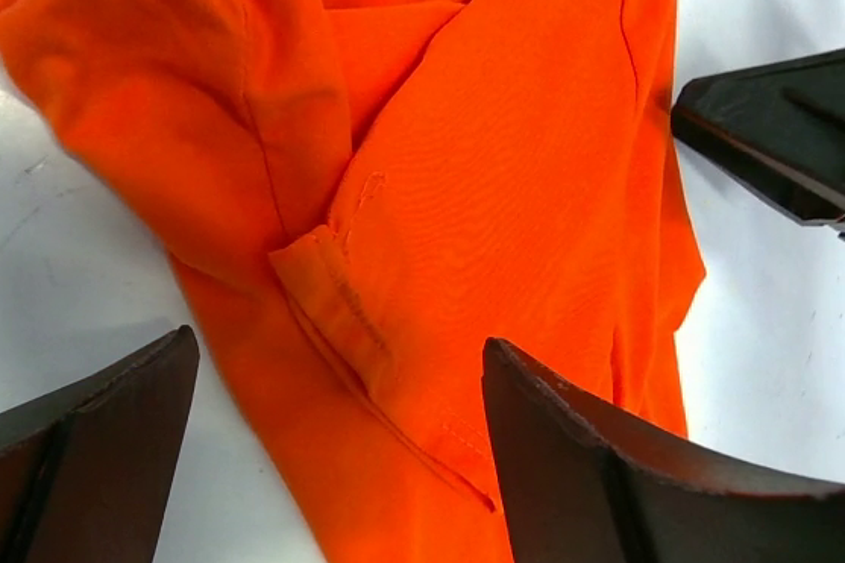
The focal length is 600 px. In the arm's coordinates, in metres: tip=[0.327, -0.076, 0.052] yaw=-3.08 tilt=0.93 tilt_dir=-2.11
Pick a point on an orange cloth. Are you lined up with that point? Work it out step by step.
Orange cloth: pixel (383, 122)
Where the gripper would land if it went straight down: (277, 322)
Error right in the picture ≈ 0.032 m
Error up in the picture ≈ 0.059 m
Picture right, in the arm's axes = (cos(yaw), sin(yaw)) = (cos(-3.08), sin(-3.08)) = (-0.998, -0.062)
Picture up, in the arm's axes = (-sin(yaw), cos(yaw)) = (0.062, -0.998)
Move = error right · picture right + error up · picture up = 0.032 · (-0.998, -0.062) + 0.059 · (0.062, -0.998) = (-0.028, -0.061) m
Goal = tip + move = (0.327, -0.076) + (-0.028, -0.061) = (0.299, -0.137) m
Length of the move = √((-0.028)² + (-0.061)²) = 0.067 m
Lined up (within 0.02 m)? 0.067 ≥ 0.02, so no
